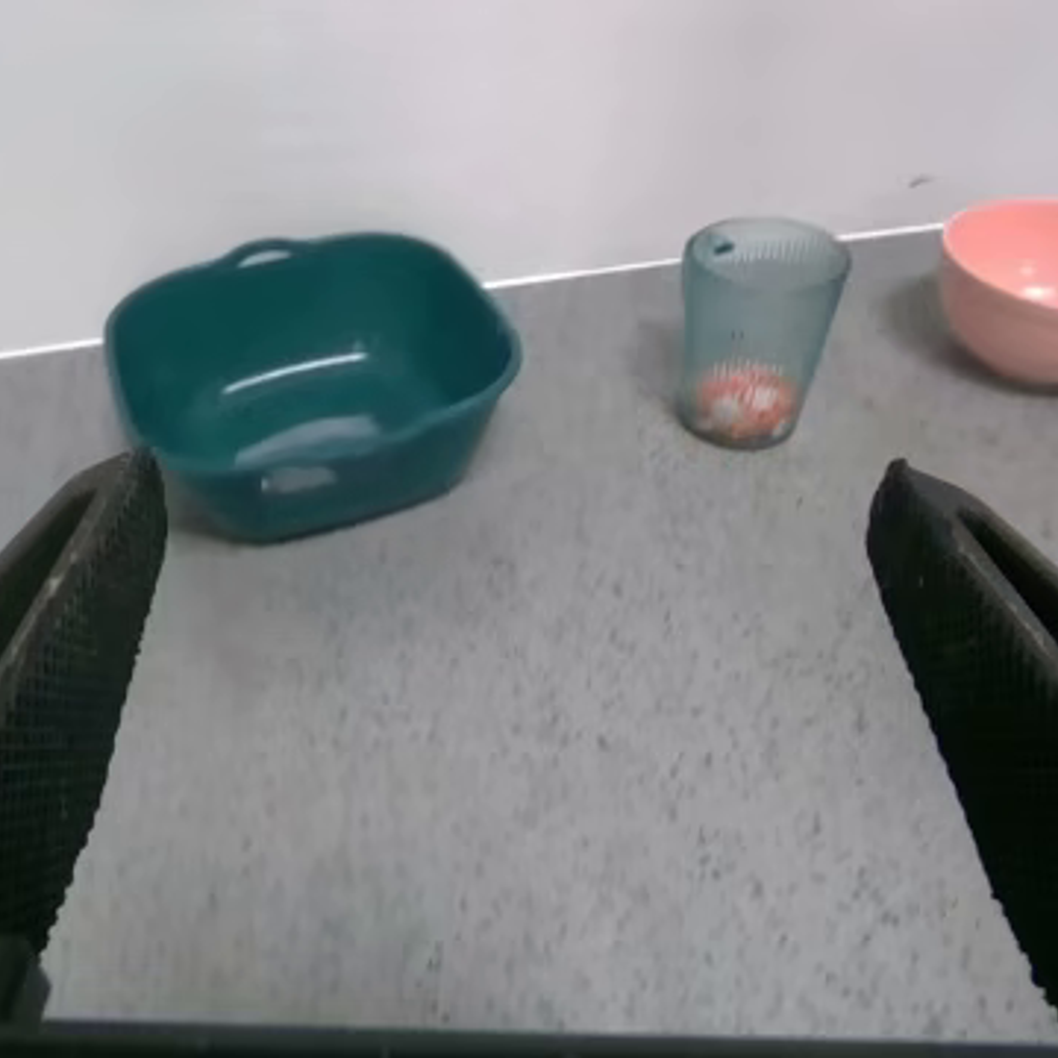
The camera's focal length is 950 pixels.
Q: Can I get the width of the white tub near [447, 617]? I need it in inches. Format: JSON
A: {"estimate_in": null}
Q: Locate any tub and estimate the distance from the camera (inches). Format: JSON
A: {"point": [310, 380], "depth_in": 24.2}
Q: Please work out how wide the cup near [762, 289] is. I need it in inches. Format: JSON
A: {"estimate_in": 2.9}
